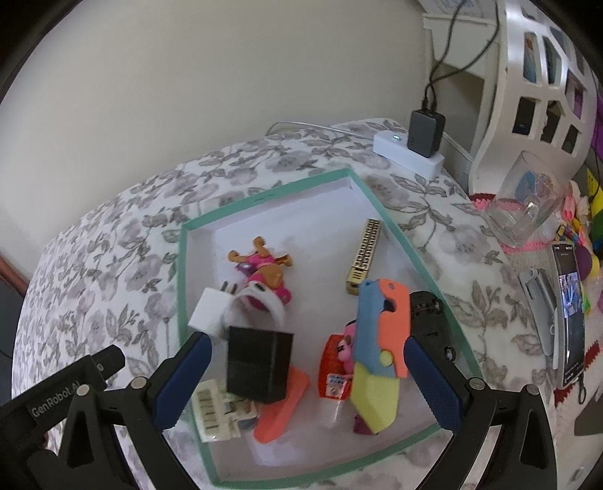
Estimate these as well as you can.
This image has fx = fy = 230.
Checking the black adapter at (426, 132) against the spot at pixel (358, 395), the farther from the camera turns out to be the black adapter at (426, 132).
The distance of the small packet at (334, 371) from the white charger cube at (206, 312) is about 0.123 m.
Taking depth into account, the white power strip at (409, 155) and the spot at pixel (465, 227) are 0.137 m apart.
